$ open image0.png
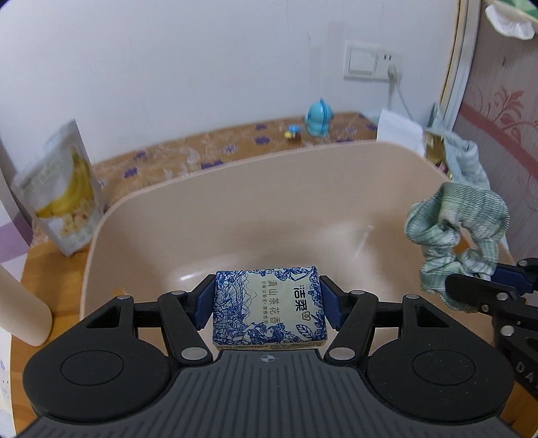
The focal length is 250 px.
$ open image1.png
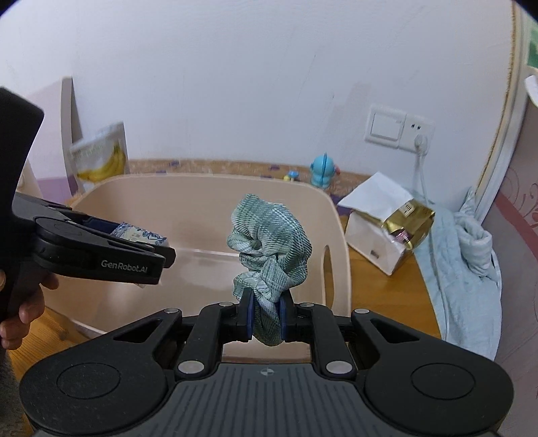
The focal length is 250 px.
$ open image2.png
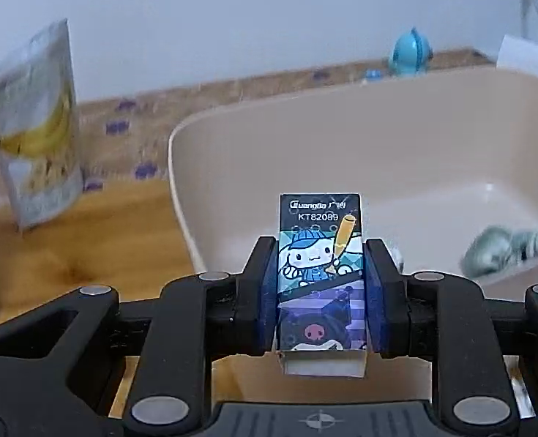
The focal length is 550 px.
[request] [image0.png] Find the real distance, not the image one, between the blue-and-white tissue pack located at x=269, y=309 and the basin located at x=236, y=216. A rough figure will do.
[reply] Straight line: 127 mm.
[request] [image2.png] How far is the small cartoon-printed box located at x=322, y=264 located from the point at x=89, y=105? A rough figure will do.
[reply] It comes to 590 mm.
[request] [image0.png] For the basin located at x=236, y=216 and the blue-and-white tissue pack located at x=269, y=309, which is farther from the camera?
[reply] The basin is deeper.
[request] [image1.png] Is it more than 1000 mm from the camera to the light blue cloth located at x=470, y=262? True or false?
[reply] false
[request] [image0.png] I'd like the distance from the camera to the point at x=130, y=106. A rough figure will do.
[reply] Maybe 390 mm.
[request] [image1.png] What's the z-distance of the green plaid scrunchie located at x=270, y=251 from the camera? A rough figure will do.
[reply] About 122 mm.
